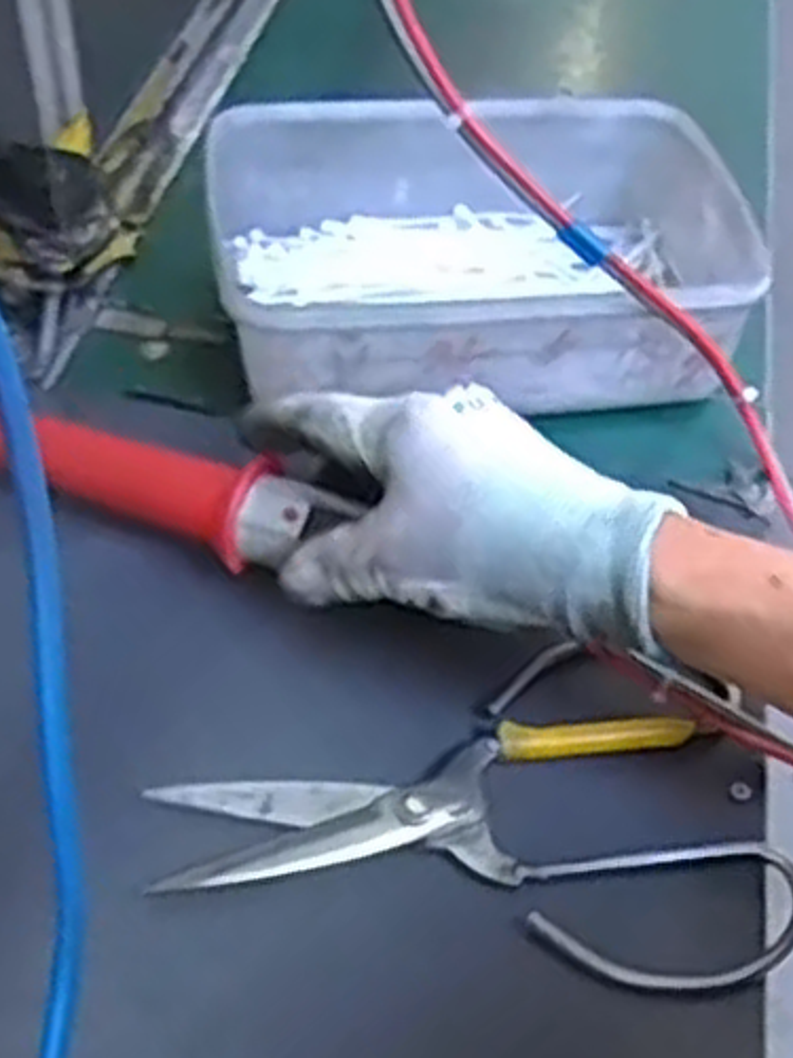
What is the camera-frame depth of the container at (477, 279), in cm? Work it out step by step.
Edges: (211, 265), (771, 254)
Real size across the line of sight ~ 24.6 cm
Apparent size = sqrt((771 - 211)**2 + (265 - 254)**2) = 560 px
Focal length ~ 1400 px
Distance = focal length * real size / apparent size = 1400 * 24.6 / 560 = 61.5 cm
